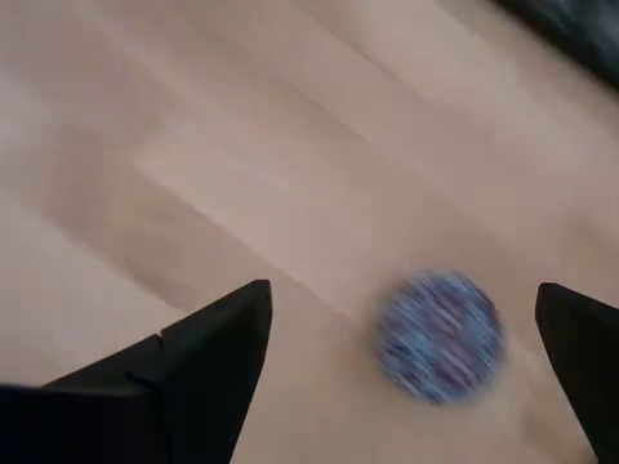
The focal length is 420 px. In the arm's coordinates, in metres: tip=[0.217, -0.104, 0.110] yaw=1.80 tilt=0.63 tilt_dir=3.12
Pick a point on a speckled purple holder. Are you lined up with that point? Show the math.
Speckled purple holder: at (436, 334)
Spot straight below the gripper: (348, 320)
Gap right in the image ≈ 0.040 m
Gap up in the image ≈ -0.007 m
Image right, in the arm's axes = (cos(yaw), sin(yaw)) = (cos(1.80), sin(1.80)) = (-0.227, 0.974)
Image up, in the arm's axes = (-sin(yaw), cos(yaw)) = (-0.974, -0.227)
Move = gap right × image right + gap up × image up = 0.040 × (-0.227, 0.974) + (-0.007) × (-0.974, -0.227) = (-0.002, 0.041) m
Target = tip + move = (0.217, -0.104) + (-0.002, 0.041) = (0.215, -0.063) m
Distance to move = √((-0.002)² + 0.041²) = 0.041 m
Lined up (within 0.02 m)? 0.041 ≥ 0.02, so no
